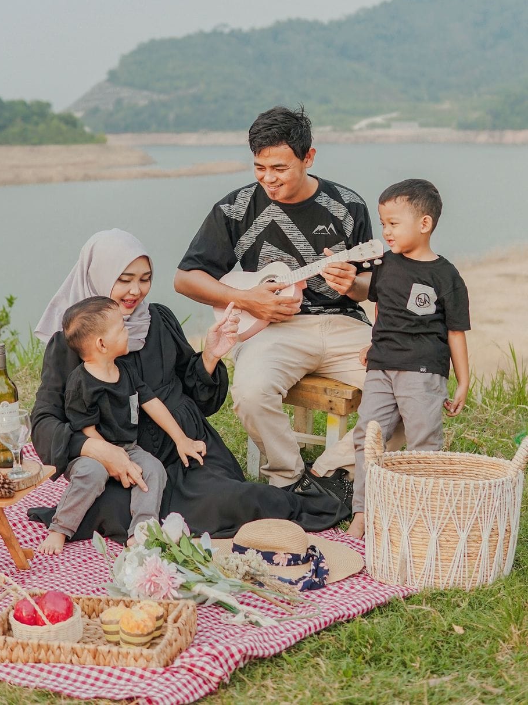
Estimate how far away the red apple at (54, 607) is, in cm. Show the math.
Endpoints: (47, 590), (65, 621)
True size ≈ 11.2 cm
Size in pixels = sqrt((65 - 47)^2 + (621 - 590)^2) = 36 px
Focal length ≈ 870 px
Distance from the camera = focal length * true size / size in pixels = 870 * 11.2 / 36 = 270.7 cm
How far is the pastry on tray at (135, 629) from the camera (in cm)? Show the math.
Endpoints: (137, 606), (137, 646)
True size ≈ 12.5 cm
Size in pixels = 646 - 606 = 40 px
Distance from the camera = focal length * true size / size in pixels = 870 * 12.5 / 40 = 271.9 cm
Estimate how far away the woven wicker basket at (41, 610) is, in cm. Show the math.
Endpoints: (9, 618), (82, 618)
True size ≈ 23.3 cm
Size in pixels = 82 - 9 = 73 px
Distance from the camera = focal length * true size / size in pixels = 870 * 23.3 / 73 = 277.7 cm
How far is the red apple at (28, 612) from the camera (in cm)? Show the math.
Endpoints: (21, 599), (38, 625)
True size ≈ 10.1 cm
Size in pixels = sqrt((38 - 21)^2 + (625 - 599)^2) = 31 px
Distance from the camera = focal length * true size / size in pixels = 870 * 10.1 / 31 = 283.5 cm
